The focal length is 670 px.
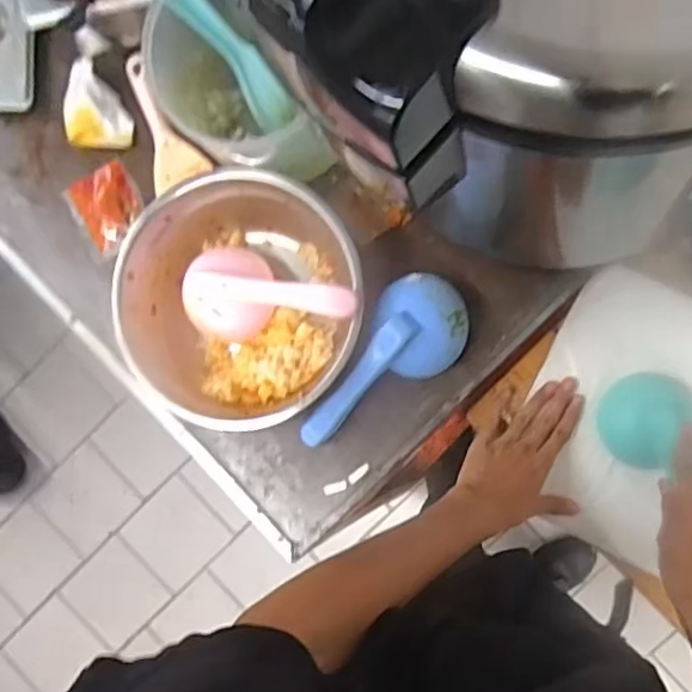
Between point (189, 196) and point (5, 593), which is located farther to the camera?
point (5, 593)

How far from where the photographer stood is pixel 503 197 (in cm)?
57.7

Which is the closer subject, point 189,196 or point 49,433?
point 189,196

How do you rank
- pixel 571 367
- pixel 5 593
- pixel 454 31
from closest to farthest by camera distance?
1. pixel 454 31
2. pixel 571 367
3. pixel 5 593

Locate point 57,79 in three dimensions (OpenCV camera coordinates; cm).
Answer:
(-29.4, -26.9, 79.8)

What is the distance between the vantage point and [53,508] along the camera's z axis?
4.967 ft

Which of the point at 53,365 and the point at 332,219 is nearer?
the point at 332,219

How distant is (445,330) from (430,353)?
2.5 cm

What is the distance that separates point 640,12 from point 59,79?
2.020 ft

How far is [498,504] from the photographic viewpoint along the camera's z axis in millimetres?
587

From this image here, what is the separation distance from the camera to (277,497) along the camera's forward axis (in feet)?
2.267

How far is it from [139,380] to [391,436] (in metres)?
0.256

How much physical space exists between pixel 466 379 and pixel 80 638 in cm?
125.7

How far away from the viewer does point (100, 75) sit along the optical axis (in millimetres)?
743

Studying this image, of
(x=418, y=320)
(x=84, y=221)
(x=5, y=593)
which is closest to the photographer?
(x=418, y=320)

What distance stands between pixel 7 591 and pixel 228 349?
114.6cm

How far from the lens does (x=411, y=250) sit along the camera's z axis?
69.9 centimetres

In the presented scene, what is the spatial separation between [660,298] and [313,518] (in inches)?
16.35

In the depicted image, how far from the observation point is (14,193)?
0.800m

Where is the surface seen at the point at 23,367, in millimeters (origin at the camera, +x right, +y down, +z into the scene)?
(-727, 67, 1652)

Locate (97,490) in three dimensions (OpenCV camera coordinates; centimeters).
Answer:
(-53.2, 32.7, 150.4)

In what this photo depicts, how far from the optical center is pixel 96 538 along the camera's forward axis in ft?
4.924

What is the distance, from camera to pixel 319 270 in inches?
27.46
